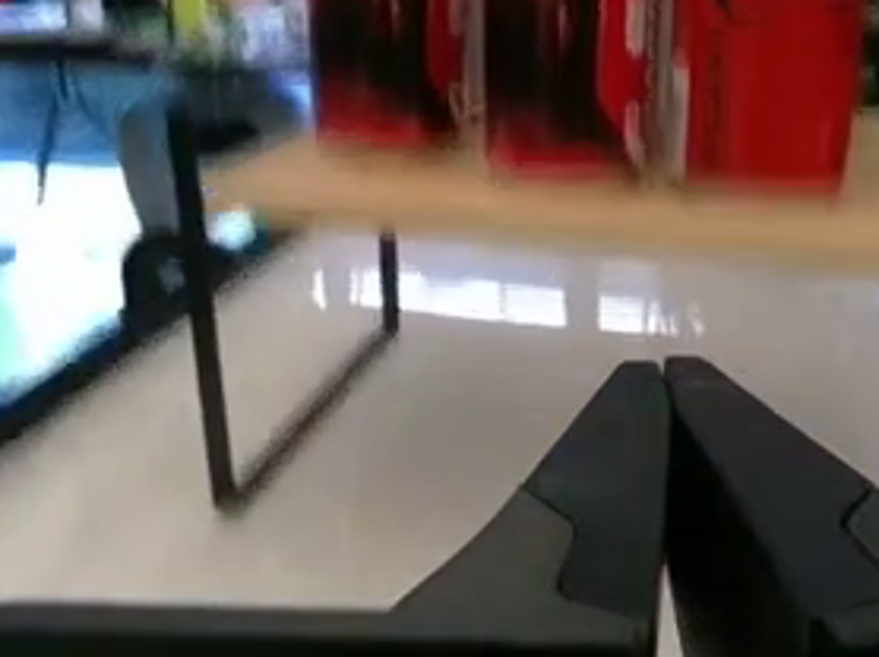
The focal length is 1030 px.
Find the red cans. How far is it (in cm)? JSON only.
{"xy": [776, 4], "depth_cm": 33.9}
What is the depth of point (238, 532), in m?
0.422
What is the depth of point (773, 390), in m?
0.544
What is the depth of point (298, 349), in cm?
59.4
